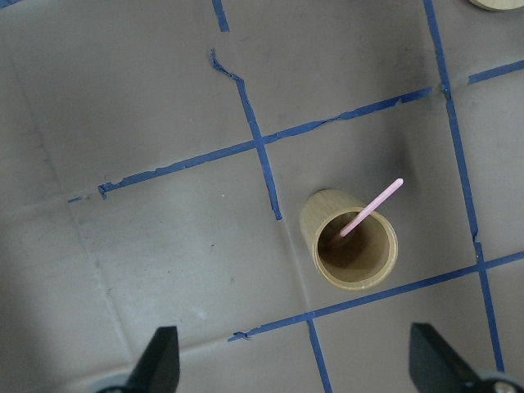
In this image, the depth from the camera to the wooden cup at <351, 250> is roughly 45.0 centimetres.
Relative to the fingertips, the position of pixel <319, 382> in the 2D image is lower.
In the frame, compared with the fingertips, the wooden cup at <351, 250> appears higher.
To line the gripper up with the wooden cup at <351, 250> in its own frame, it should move 9.1 centimetres to the right and 3.3 centimetres down.
